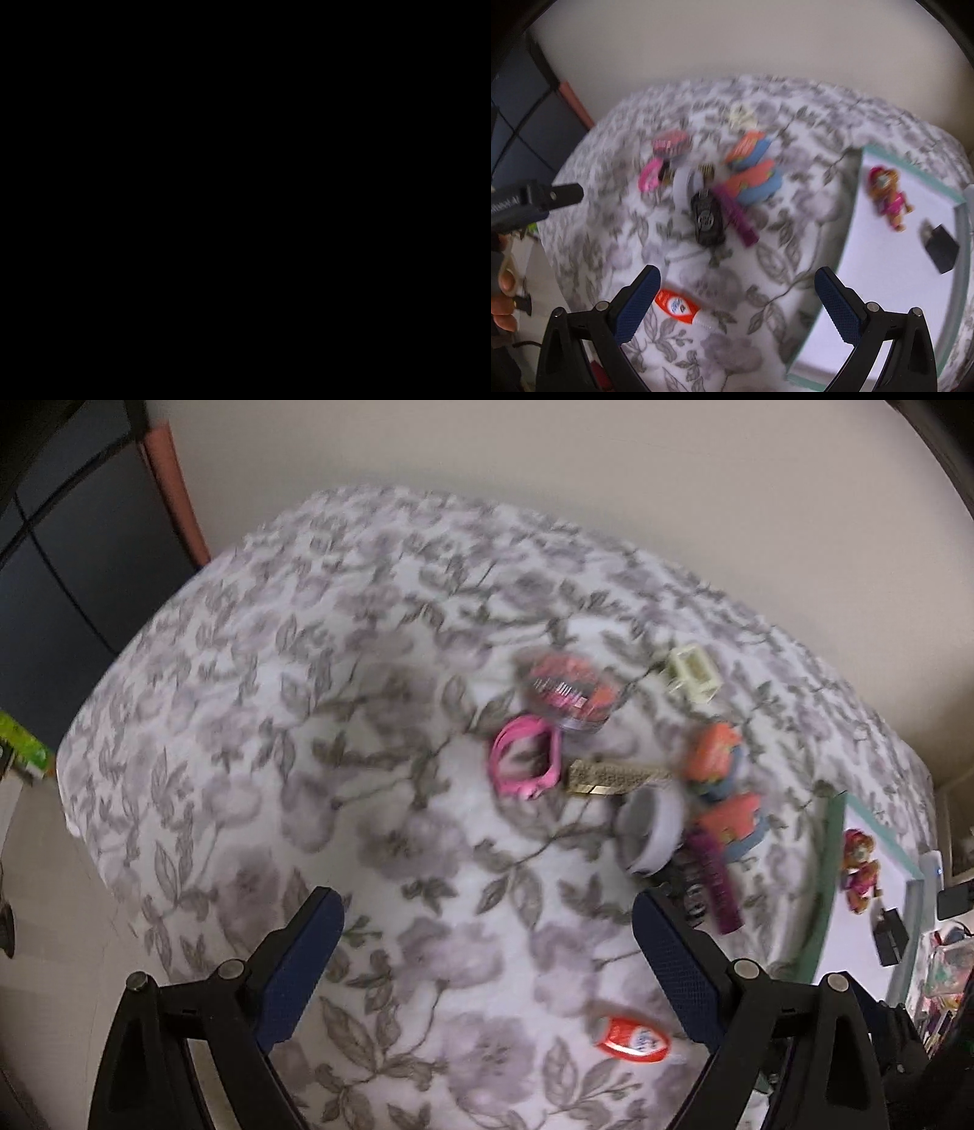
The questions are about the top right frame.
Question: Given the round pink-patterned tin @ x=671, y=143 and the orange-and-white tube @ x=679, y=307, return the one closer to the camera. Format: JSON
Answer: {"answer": "orange-and-white tube"}

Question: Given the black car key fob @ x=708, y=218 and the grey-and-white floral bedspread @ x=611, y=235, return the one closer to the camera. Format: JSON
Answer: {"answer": "black car key fob"}

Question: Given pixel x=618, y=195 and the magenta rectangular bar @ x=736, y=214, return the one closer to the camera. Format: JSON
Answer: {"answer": "magenta rectangular bar @ x=736, y=214"}

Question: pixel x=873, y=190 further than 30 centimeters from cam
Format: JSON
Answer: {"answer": false}

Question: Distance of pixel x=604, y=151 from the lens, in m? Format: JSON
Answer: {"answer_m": 0.404}

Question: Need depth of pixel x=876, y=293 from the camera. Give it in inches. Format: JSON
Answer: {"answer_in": 5.6}

